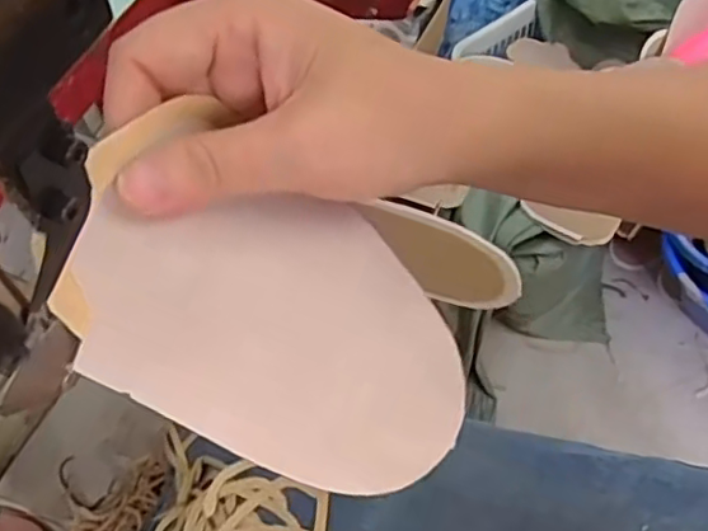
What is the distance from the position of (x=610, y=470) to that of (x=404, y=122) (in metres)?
0.339

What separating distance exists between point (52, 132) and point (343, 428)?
11.0 centimetres

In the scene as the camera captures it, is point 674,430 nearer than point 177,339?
No

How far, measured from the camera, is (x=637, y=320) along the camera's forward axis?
116.1 centimetres

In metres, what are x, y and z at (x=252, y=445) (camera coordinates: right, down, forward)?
(-0.028, 0.049, 0.200)

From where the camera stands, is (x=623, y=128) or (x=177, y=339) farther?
(x=623, y=128)

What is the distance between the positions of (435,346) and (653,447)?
3.207 ft

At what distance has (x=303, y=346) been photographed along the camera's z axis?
213 mm

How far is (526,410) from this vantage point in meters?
1.095

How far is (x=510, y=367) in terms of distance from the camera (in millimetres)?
1126

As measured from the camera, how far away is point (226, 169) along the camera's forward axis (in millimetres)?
198

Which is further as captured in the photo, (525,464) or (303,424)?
(525,464)

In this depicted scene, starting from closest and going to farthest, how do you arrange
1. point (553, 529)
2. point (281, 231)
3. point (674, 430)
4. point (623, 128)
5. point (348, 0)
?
point (281, 231), point (623, 128), point (553, 529), point (348, 0), point (674, 430)

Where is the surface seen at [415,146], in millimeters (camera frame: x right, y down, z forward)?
(18, -34, 212)

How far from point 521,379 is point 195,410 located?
976 mm

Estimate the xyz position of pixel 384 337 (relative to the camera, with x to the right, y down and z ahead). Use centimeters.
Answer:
(0.9, 2.2, 22.5)

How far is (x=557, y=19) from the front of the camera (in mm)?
1296

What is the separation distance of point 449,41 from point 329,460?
1277 mm

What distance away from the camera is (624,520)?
1.406 feet

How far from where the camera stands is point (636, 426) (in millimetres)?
1094

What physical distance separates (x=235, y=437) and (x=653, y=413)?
1040 mm

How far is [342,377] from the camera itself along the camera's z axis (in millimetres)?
214

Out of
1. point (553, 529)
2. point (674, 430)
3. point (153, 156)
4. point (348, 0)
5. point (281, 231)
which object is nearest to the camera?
point (153, 156)
